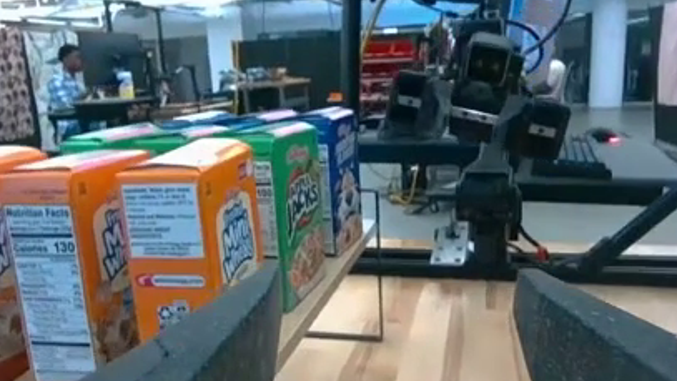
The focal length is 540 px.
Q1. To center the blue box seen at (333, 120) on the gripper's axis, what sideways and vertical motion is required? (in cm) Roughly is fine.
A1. Left 3 cm; down 4 cm.

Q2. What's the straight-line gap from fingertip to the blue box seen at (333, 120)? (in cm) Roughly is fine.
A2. 36 cm.

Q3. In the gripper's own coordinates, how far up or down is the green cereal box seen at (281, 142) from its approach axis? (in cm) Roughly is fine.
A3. Down 3 cm.

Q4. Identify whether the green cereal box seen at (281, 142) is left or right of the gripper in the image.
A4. Left.

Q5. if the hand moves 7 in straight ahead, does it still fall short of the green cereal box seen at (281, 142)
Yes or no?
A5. Yes.

